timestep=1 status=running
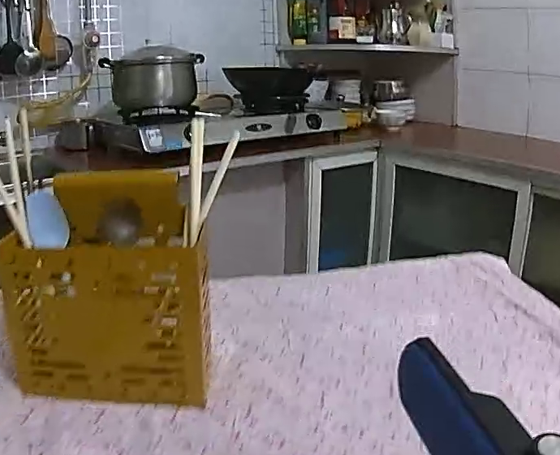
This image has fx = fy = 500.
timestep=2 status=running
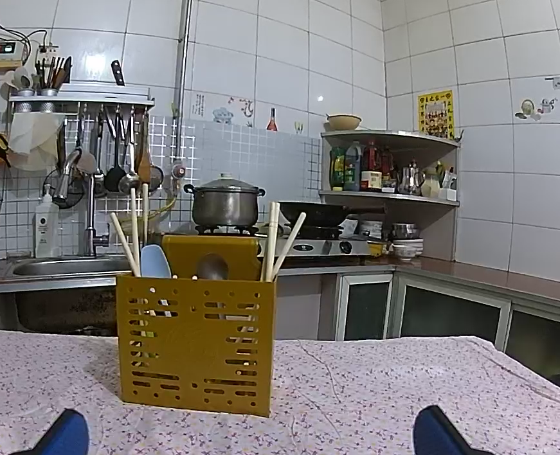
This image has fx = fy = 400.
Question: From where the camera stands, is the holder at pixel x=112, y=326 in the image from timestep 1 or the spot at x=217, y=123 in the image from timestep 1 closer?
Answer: holder at pixel x=112, y=326 in the image from timestep 1

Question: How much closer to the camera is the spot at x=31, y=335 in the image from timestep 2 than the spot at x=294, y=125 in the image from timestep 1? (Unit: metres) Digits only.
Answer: 0.95

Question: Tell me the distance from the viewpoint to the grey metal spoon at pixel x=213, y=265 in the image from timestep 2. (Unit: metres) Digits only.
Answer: 0.41

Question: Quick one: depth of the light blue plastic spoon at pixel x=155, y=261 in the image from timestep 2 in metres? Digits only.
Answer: 0.41

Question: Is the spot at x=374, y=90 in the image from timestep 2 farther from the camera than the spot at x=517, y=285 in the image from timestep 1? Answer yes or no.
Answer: Yes

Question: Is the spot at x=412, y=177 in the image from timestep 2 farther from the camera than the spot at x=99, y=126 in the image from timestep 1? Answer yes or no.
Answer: Yes

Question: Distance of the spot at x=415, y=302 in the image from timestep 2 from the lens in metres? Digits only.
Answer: 1.54

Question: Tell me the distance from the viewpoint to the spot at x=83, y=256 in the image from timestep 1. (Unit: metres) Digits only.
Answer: 0.32

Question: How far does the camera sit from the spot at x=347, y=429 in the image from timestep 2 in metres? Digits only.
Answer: 0.32

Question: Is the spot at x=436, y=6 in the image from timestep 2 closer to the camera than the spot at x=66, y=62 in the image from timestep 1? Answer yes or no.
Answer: No

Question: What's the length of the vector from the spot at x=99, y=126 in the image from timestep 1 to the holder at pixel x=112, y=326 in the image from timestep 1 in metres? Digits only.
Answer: 1.19

